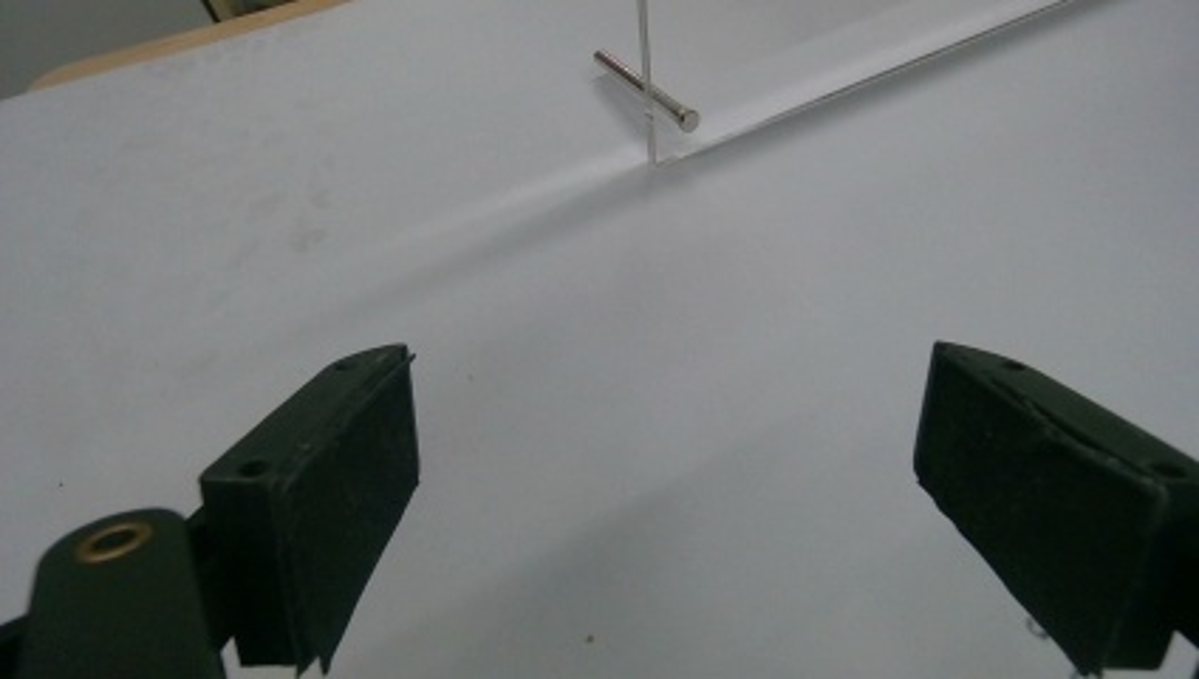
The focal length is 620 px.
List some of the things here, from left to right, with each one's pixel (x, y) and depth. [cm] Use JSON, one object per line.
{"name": "silver metal bolt", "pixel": [680, 114], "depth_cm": 22.7}
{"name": "clear acrylic panel", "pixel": [719, 72], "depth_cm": 26.4}

